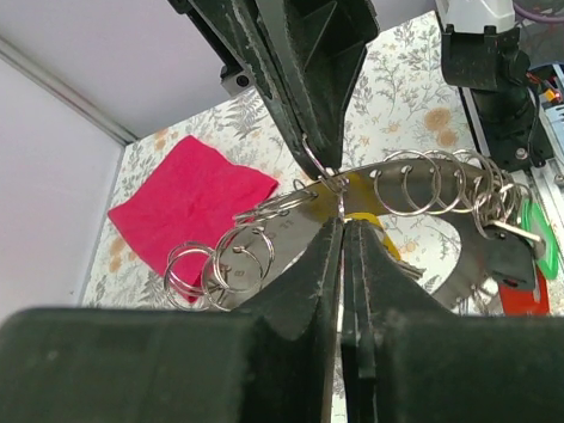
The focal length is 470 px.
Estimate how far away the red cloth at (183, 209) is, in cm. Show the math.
Physical span ≈ 21.7 cm
Edges: (138, 255), (230, 163)
Span in the image = sqrt((230 - 138)^2 + (255 - 163)^2) = 130 px
Distance from the camera = focal length * physical span / span in the image = 470 * 21.7 / 130 = 78.5 cm
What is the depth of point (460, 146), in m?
0.62
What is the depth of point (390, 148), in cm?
67.2
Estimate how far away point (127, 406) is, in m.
0.03
